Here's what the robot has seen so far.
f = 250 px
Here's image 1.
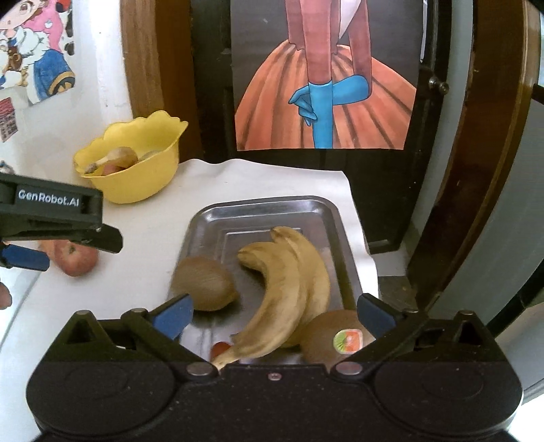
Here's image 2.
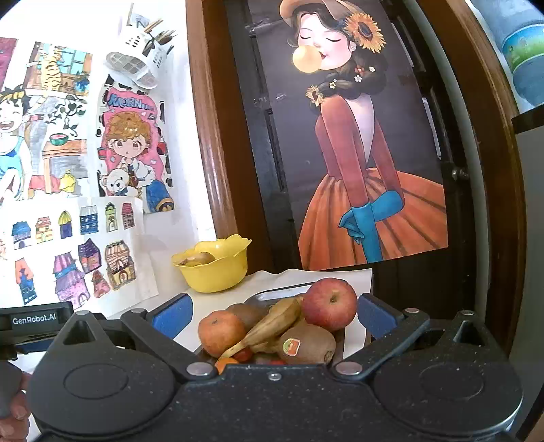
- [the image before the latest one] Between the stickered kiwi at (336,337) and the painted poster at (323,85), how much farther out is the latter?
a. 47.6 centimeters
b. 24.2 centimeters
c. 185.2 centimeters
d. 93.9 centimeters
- a. 47.6 centimeters
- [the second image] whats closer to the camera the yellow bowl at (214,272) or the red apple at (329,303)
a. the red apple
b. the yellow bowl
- a. the red apple
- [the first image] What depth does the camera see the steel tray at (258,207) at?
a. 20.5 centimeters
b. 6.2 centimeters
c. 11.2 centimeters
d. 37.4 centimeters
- d. 37.4 centimeters
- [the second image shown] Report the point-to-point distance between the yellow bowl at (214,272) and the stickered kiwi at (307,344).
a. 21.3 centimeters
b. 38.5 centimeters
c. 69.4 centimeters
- b. 38.5 centimeters
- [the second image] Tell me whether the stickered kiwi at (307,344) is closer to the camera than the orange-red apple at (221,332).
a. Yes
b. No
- a. Yes
